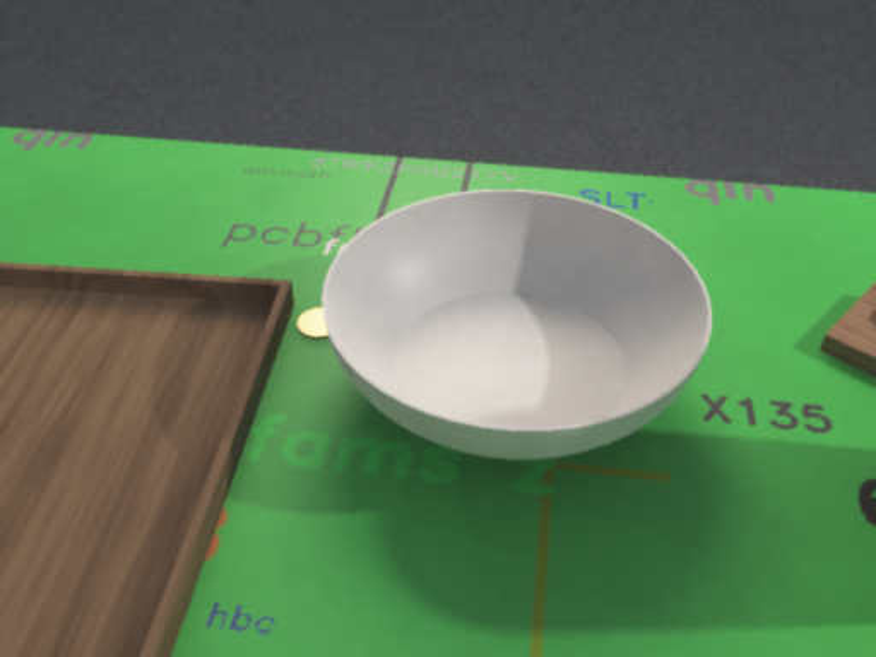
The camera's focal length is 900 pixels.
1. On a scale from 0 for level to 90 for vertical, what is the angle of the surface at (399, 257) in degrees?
58 deg
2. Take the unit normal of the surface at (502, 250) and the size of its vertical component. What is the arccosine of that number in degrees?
49 deg
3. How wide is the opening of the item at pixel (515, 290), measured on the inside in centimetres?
15 cm
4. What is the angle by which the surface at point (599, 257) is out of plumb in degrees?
35 deg
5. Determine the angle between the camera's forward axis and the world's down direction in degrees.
50 deg
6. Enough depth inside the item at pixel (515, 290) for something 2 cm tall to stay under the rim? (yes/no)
yes
